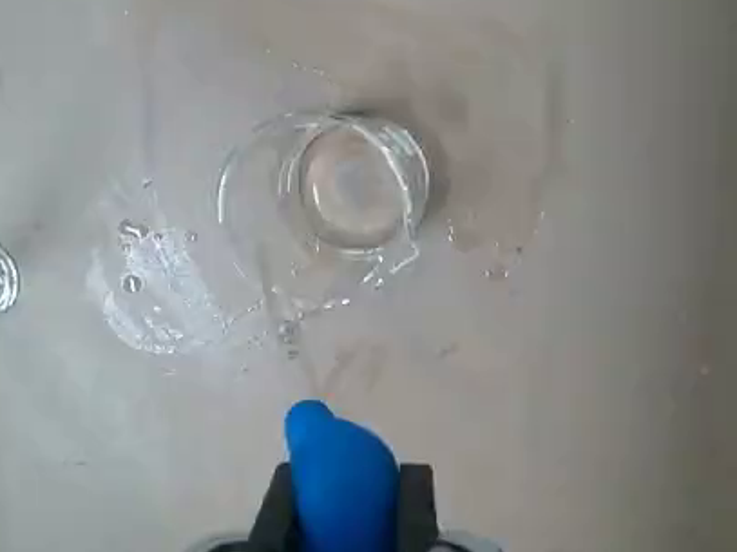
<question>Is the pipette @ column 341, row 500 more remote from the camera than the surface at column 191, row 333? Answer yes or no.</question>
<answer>no</answer>
